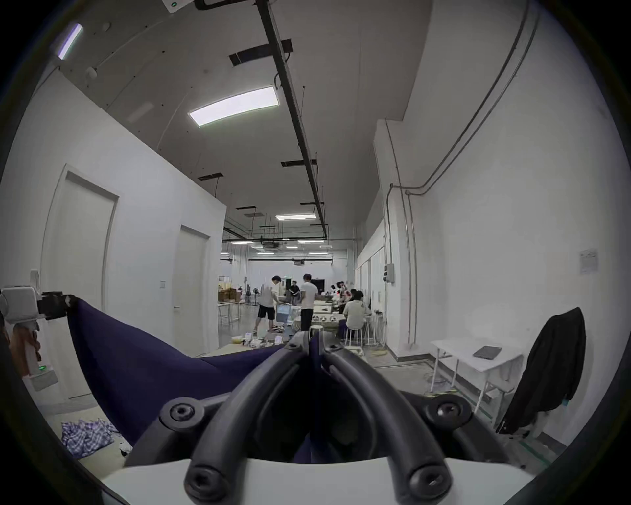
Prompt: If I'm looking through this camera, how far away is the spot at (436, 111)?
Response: 1.8 m

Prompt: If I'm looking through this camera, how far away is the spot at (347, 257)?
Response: 5.9 m

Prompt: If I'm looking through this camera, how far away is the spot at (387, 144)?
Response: 3.0 m

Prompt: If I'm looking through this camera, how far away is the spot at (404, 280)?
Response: 2.9 m

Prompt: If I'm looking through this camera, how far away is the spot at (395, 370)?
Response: 2.5 m

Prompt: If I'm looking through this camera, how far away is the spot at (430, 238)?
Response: 2.5 m

